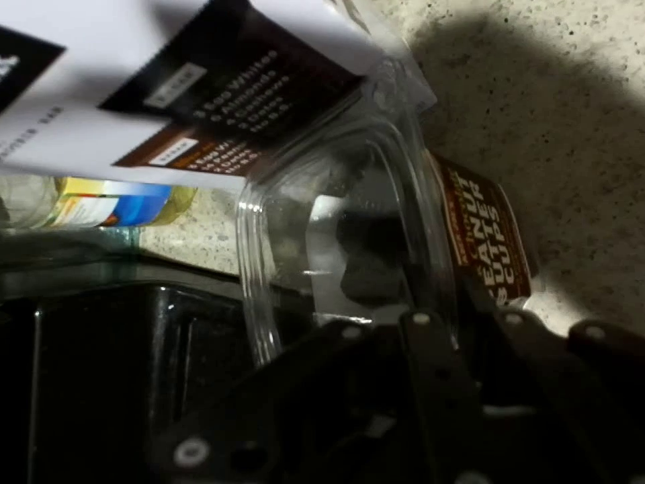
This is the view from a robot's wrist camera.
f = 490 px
How far apart are the spot at (418, 54) and the white RXBAR packet near (68, 120) in real space, point to point? Roughly is fine.
~233 millimeters
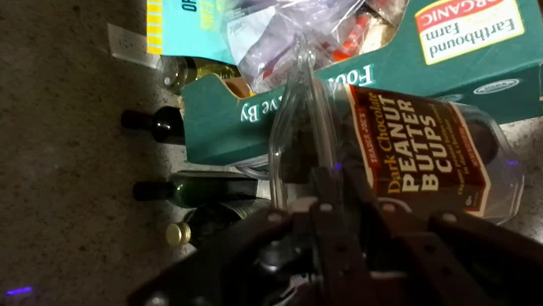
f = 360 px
How far apart are the spot at (457, 167) and the spot at (150, 94) in real space, point to point? Roughly is fine.
~621 millimeters
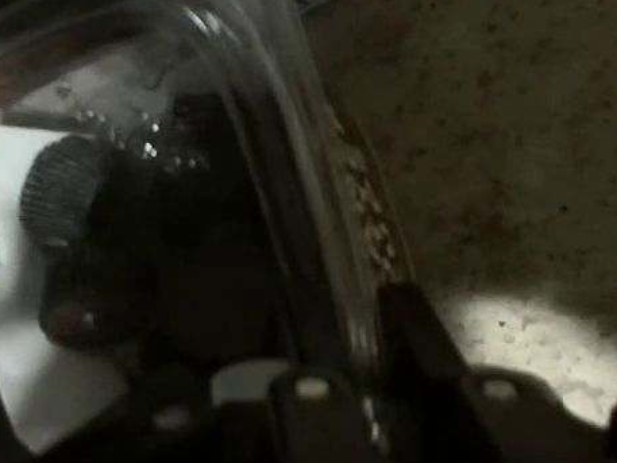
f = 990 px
How far apart are the spot at (521, 425) and the spot at (416, 53) in real space, point to point? Roughly is fine.
~196 millimeters
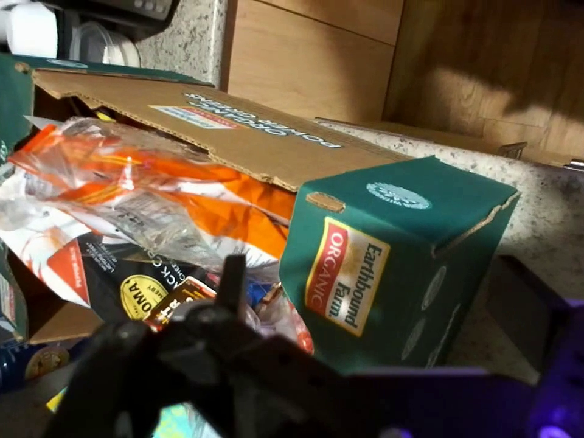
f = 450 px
How far apart are the box near (253, 149) and the spot at (575, 345) in real space, point to point? Roughly is fine.
~330 millimeters
